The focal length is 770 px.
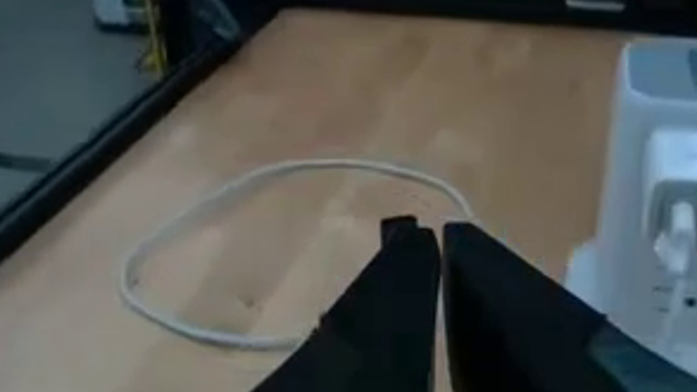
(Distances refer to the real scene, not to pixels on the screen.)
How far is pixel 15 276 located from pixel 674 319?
1.173 feet

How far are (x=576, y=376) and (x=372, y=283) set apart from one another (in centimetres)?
2.6

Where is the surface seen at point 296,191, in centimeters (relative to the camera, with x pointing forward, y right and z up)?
(50.9, -3.4, 0.4)

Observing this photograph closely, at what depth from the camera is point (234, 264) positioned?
456 millimetres

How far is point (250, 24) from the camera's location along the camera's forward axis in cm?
72.4

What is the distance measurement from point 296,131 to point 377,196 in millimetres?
104

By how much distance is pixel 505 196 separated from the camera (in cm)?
49.0

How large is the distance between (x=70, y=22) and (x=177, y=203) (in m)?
2.654

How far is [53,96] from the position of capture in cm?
242.4

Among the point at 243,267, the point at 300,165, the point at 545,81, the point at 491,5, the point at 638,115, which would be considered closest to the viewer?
the point at 638,115

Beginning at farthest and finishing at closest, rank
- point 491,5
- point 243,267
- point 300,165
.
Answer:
point 491,5, point 300,165, point 243,267

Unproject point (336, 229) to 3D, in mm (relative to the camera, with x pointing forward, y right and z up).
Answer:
(476, -7, -20)

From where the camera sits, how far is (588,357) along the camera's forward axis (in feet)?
0.223

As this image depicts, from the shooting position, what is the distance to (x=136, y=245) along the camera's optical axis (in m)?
0.476

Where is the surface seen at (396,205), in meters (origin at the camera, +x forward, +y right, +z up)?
(0.489, 0.030, -0.005)

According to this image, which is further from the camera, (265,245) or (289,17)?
(289,17)

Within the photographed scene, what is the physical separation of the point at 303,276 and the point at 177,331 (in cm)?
7.4

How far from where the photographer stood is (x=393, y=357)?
68 mm

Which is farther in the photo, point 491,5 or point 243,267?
point 491,5

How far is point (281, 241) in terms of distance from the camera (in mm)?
469

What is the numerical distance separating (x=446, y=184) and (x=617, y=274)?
186 millimetres

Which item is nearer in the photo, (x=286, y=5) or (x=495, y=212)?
(x=495, y=212)

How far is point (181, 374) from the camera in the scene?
0.391 meters
